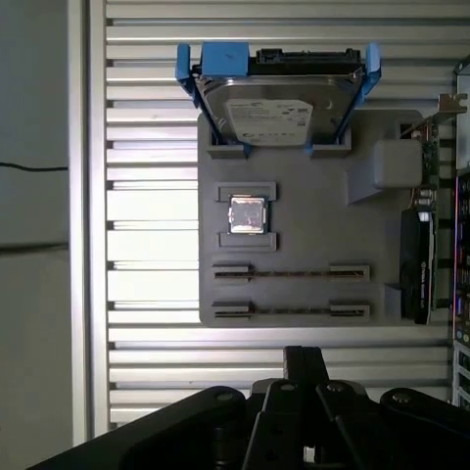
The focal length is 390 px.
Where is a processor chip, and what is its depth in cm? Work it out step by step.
Position in the image: (248, 210)
Edge pixels: (228, 214), (265, 214)
Span in pixels = 265 - 228 = 37 px
Real span ~ 3.4 cm
Depth = focal length * real span / span in pixels = 390 * 3.4 / 37 = 35.8 cm
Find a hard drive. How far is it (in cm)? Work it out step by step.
Position in the image: (276, 98)
Edge pixels: (189, 93), (364, 96)
Span in pixels = sqrt((364 - 189)**2 + (96 - 93)**2) = 175 px
Real span ~ 11.1 cm
Depth = focal length * real span / span in pixels = 390 * 11.1 / 175 = 24.7 cm
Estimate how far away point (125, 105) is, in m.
0.377
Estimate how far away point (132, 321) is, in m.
0.380
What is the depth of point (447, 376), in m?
0.380
